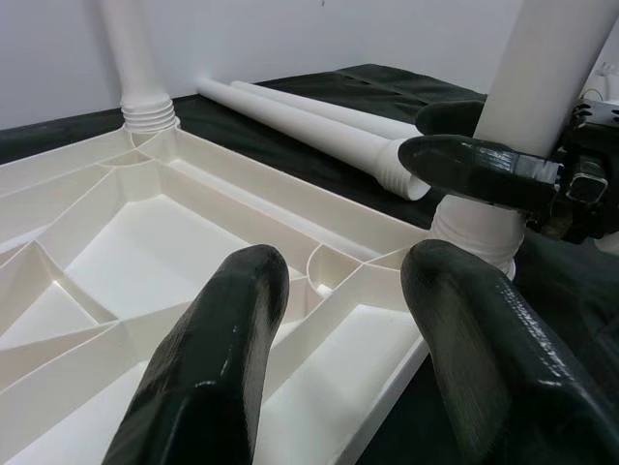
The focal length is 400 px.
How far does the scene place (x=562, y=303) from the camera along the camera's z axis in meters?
0.251

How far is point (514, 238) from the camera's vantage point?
21.3cm

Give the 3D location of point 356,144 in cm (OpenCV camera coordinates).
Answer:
(4.0, -8.0, 36.0)

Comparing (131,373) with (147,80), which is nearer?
(131,373)

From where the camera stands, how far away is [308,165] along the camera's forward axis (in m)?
0.404

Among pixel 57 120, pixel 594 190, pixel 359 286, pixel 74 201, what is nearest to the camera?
pixel 594 190

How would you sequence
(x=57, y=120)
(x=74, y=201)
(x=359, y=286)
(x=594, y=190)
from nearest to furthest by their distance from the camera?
(x=594, y=190) < (x=359, y=286) < (x=74, y=201) < (x=57, y=120)

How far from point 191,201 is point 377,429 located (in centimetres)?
22.1

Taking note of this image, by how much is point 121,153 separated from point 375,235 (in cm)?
26.4

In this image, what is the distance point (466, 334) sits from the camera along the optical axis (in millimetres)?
68

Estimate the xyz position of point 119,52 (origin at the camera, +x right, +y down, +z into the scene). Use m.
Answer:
(-0.181, -0.167, 0.365)

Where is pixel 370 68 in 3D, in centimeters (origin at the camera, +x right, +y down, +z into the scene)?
(12.2, -34.4, 82.7)

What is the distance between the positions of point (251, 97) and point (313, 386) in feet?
1.311

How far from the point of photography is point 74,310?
219mm

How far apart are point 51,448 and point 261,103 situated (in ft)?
1.319

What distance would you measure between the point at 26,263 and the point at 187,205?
0.121m

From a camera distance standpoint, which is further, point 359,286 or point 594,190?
point 359,286

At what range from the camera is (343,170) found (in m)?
0.394

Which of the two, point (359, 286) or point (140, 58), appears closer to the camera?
point (359, 286)

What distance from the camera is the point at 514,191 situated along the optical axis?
0.160 metres

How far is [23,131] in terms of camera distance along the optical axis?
0.444 metres

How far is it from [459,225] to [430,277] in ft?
0.504

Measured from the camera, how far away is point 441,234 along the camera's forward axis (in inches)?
9.37
